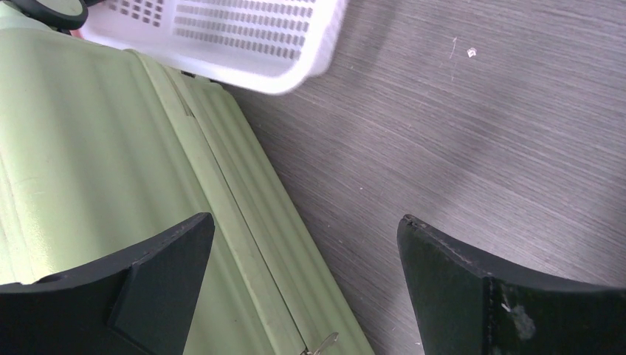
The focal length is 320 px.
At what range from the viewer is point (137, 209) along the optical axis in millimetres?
205

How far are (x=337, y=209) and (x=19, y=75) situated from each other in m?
0.285

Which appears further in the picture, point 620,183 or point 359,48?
point 359,48

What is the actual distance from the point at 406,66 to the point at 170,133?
8.98 inches

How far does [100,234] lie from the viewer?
182 mm

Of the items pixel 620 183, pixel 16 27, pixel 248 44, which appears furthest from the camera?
pixel 248 44

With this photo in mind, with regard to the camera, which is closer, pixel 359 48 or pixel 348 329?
pixel 348 329

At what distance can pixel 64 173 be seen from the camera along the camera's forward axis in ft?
0.621

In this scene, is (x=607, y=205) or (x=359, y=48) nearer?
(x=607, y=205)

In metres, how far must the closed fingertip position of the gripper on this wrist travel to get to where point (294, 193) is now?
0.234

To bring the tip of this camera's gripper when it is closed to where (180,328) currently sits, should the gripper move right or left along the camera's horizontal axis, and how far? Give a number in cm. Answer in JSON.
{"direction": "left", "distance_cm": 4.3}

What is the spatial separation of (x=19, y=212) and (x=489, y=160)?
348 millimetres

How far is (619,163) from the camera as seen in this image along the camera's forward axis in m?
0.241

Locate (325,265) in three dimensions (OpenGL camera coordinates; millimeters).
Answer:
(17, -90, -341)

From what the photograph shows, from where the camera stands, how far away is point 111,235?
18.6 cm

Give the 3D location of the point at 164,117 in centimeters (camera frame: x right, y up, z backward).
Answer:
(-12.0, 5.3, -26.4)

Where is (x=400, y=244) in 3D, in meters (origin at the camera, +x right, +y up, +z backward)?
(0.041, -0.028, -0.144)

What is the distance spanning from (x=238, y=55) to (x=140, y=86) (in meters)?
0.171

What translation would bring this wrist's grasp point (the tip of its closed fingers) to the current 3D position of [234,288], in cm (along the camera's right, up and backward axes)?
(-4.9, -5.7, -7.3)

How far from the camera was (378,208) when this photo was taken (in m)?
0.334

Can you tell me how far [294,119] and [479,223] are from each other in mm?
224

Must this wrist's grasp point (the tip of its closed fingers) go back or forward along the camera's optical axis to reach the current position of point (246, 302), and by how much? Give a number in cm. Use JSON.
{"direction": "forward", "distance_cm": 7.4}

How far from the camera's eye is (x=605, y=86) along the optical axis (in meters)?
0.243

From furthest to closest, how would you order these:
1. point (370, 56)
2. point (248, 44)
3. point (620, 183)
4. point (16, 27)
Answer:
1. point (248, 44)
2. point (370, 56)
3. point (620, 183)
4. point (16, 27)

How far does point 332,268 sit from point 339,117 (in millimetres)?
169

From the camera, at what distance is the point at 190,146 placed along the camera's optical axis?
26.4cm

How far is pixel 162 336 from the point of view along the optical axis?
3.91 inches
